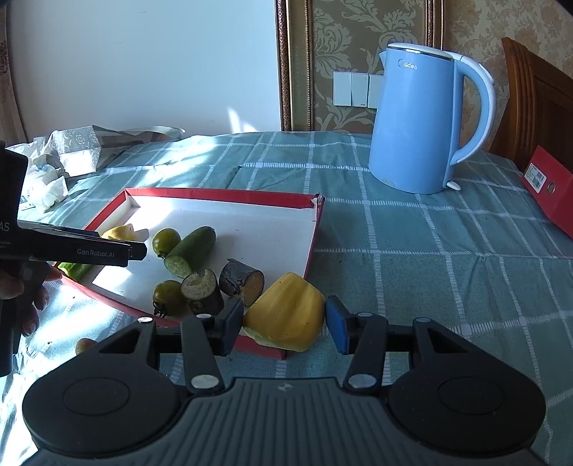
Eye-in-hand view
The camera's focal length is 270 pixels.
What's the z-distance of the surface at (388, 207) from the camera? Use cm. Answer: 36.3 centimetres.
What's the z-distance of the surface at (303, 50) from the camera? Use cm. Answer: 51.5 centimetres.
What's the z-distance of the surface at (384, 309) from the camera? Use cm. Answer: 24.0 centimetres.
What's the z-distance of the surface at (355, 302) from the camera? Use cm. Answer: 24.8 centimetres.
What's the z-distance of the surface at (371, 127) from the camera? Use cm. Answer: 63.1 centimetres.
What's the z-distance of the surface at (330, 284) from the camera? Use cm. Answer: 26.6 centimetres.
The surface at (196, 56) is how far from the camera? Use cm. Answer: 59.2 centimetres.
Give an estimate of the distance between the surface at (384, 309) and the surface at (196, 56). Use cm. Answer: 75.7 centimetres.
